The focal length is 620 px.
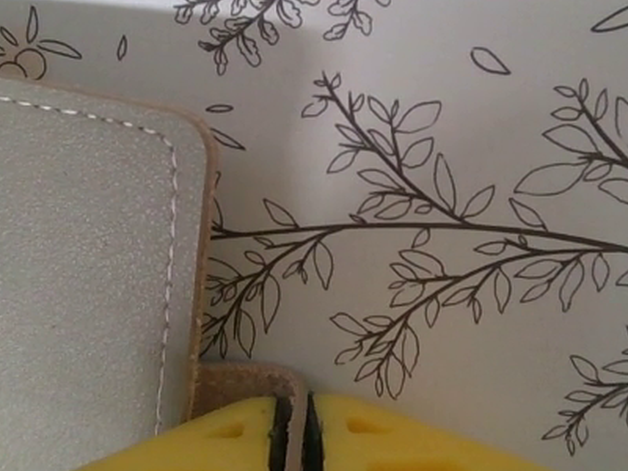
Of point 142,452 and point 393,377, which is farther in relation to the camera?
point 393,377

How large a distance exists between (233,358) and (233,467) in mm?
27

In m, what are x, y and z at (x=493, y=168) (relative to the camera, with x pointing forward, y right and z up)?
(0.084, 0.024, 0.009)

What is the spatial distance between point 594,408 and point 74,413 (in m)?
0.07

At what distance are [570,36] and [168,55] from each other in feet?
0.18

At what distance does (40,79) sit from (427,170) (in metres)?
0.06

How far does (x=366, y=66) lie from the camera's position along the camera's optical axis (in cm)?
8.2

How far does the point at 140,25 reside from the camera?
0.277ft

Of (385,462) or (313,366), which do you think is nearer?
(385,462)

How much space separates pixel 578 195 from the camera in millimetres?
84

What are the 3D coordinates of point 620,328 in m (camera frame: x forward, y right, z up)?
(0.088, 0.043, -0.013)

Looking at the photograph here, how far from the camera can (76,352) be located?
3.45 inches

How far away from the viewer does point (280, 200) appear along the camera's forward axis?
89 mm

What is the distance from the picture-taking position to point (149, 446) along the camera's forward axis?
74 millimetres

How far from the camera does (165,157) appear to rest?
0.263ft

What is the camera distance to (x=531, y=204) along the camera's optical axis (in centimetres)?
8.5

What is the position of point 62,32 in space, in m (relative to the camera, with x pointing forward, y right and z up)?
(0.086, -0.037, 0.030)

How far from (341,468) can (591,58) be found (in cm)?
5.9

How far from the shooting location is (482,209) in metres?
0.09
